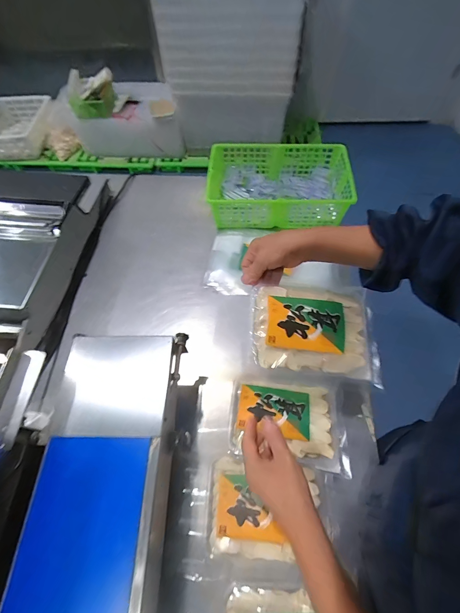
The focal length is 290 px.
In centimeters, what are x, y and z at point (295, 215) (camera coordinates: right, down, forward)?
(15.9, -22.2, 70.5)

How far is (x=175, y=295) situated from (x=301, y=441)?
1.314 ft

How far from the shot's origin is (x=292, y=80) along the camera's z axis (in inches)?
61.25

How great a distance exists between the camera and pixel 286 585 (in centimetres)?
40.3

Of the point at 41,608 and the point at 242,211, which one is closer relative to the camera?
the point at 41,608

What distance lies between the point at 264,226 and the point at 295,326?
39.5 centimetres

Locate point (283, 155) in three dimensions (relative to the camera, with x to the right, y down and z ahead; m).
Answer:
(0.142, -0.399, 0.767)

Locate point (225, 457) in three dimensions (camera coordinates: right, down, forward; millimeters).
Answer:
(-8, 249, 476)

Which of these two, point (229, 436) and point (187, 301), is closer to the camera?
point (229, 436)

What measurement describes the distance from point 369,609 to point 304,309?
39.7cm

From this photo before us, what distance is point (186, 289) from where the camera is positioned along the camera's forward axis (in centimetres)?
67.3

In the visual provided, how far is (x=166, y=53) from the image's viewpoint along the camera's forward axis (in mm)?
1741

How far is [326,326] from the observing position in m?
0.43

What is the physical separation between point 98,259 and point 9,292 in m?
0.20

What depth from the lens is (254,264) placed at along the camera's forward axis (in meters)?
0.44

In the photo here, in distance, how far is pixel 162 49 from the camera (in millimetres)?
1750

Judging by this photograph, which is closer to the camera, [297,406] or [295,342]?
[295,342]

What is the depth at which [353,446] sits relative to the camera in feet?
1.63

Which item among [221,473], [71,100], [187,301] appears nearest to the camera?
[221,473]

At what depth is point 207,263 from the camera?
0.69 metres

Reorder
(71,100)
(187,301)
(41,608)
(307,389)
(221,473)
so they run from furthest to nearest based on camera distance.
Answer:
(71,100) → (187,301) → (307,389) → (221,473) → (41,608)

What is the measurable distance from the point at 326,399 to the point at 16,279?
2.125ft

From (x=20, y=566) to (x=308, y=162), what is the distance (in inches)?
35.90
